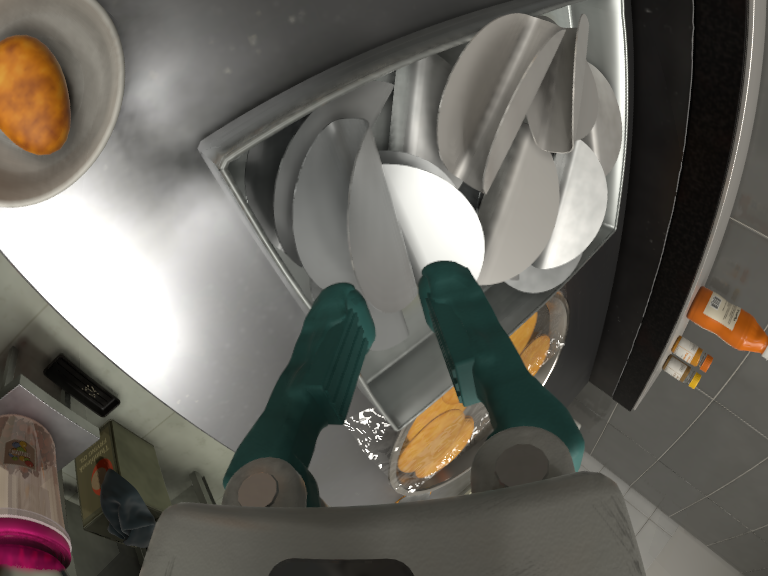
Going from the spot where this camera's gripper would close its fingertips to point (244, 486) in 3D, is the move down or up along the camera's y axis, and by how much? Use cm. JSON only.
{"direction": "down", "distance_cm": 3.6}

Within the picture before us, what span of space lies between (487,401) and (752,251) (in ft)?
2.978

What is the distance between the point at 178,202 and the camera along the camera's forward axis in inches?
6.65

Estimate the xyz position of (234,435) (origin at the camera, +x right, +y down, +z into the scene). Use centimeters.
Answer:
(-11.1, 10.9, 26.1)

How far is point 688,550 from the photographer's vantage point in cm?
125.2

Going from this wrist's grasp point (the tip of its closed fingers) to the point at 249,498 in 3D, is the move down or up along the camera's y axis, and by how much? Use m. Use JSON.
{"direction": "down", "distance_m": 0.037}

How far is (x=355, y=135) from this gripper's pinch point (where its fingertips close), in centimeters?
8.2

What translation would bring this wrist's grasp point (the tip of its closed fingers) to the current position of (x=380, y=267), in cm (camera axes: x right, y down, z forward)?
(-0.5, -1.4, 5.4)

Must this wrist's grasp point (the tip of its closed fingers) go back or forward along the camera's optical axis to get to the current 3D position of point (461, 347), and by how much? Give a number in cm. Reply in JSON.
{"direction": "back", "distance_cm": 3.5}

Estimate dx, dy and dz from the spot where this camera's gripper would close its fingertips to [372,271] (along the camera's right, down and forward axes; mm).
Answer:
(-9, -12, 48)

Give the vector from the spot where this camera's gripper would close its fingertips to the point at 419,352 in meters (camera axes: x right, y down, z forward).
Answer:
(0.027, 0.051, 0.210)

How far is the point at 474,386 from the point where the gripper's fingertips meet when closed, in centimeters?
4.3

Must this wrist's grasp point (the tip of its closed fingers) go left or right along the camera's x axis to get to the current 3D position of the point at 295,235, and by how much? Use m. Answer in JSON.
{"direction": "left", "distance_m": 0.043}

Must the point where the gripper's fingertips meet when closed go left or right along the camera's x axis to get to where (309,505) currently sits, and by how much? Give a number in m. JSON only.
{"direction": "left", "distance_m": 0.019}

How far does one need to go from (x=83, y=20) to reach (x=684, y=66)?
537 millimetres

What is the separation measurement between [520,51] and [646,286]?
1.879ft

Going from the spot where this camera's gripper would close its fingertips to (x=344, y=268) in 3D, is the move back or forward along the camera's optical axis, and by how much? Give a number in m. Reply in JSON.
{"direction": "forward", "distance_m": 0.080}

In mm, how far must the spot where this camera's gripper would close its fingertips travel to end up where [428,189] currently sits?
85

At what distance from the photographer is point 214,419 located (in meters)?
0.243

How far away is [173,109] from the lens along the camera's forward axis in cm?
14.6
